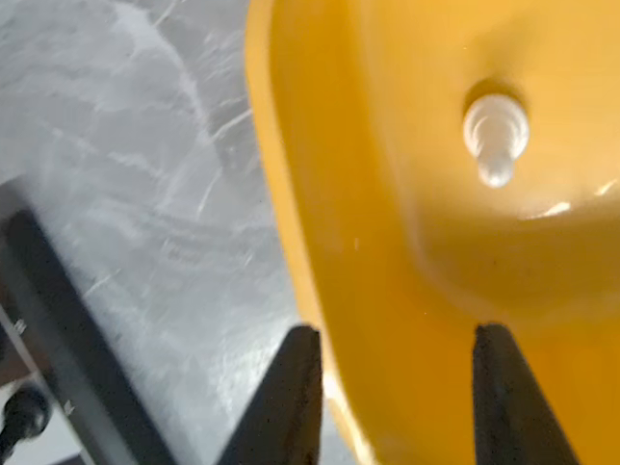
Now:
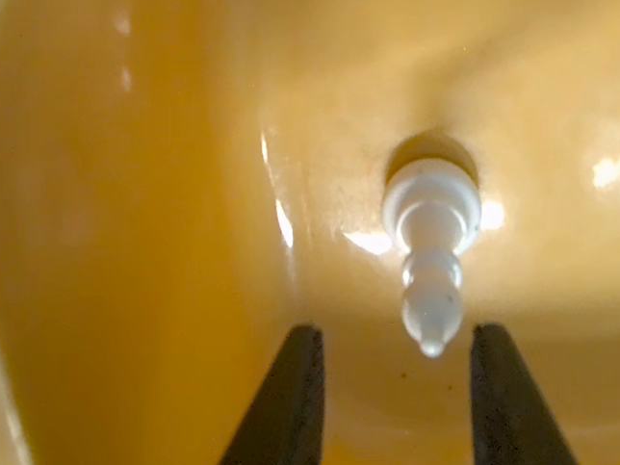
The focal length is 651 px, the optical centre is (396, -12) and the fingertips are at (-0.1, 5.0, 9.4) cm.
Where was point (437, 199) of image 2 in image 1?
[498, 115]
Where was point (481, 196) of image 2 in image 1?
[528, 115]
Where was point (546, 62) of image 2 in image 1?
[556, 15]
